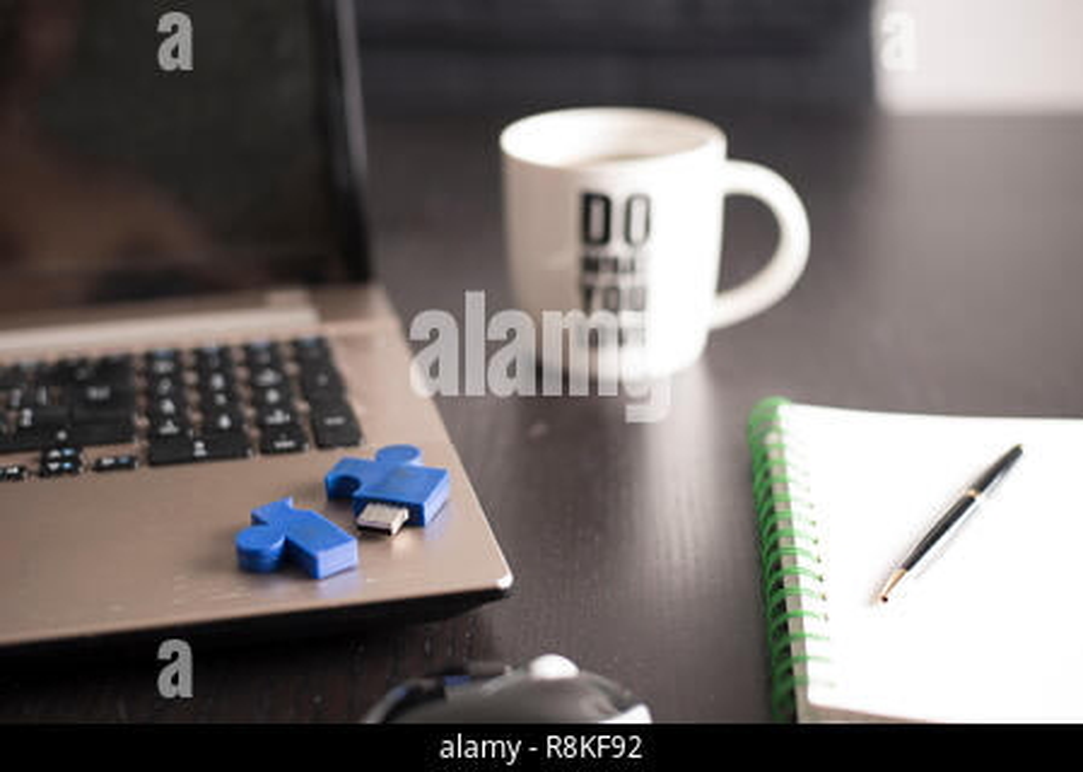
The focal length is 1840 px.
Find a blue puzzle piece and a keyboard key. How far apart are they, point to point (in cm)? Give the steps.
Blue puzzle piece: at (391, 483), depth ≈ 62.0 cm
Keyboard key: at (198, 449), depth ≈ 66.2 cm
Offset in the image plane ≈ 7.4 cm
Depth offset = 66.2 − 62.0 = 4.2 cm
Straight-line distance = √(offset in the image plane² + depth offset²) = √(7.4² + 4.2²) = 8.5 cm
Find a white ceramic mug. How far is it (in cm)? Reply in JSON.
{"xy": [635, 235], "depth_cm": 73.1}
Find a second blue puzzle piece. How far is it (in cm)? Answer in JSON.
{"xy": [295, 541], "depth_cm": 58.5}
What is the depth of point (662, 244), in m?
0.73
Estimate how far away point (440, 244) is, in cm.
93.2
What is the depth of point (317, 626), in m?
0.57
